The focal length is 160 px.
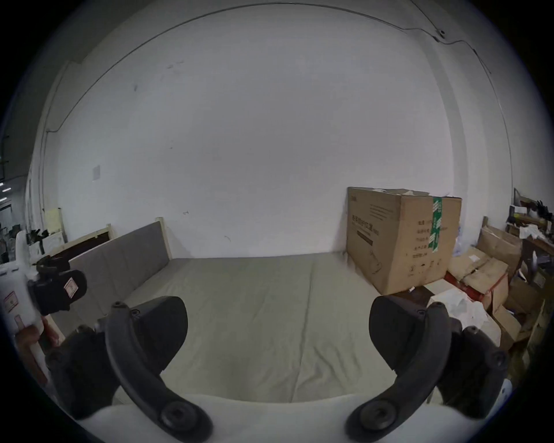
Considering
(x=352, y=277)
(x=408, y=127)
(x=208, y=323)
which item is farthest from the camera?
(x=408, y=127)

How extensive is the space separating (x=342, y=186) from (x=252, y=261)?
872 millimetres

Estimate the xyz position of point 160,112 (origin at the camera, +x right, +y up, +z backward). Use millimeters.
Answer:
(-1012, 946, -972)

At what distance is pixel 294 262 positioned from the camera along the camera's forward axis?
1122 mm

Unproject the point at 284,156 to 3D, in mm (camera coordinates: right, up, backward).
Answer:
(56, 458, -1087)

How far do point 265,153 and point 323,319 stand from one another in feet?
3.451

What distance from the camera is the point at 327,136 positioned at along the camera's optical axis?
1.043 m

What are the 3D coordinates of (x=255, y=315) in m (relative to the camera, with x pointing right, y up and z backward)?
(-0.094, -0.411, -0.643)

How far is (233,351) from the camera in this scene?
1.487ft

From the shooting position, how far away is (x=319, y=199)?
1158mm

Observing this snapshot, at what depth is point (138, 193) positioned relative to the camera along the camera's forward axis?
113.9 cm

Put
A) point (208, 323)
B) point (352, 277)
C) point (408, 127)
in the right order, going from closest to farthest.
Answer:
point (208, 323) → point (352, 277) → point (408, 127)

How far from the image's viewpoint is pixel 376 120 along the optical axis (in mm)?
987

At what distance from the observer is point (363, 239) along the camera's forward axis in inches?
36.66

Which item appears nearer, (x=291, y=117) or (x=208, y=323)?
(x=208, y=323)

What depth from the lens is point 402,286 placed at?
0.641 metres

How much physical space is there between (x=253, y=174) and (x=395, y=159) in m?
1.162

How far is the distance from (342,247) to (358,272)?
0.361 m

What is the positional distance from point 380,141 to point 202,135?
4.543ft

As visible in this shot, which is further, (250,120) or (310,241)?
(310,241)

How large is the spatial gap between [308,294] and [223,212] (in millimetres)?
823

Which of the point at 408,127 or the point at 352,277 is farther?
the point at 408,127

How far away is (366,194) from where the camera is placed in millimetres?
863
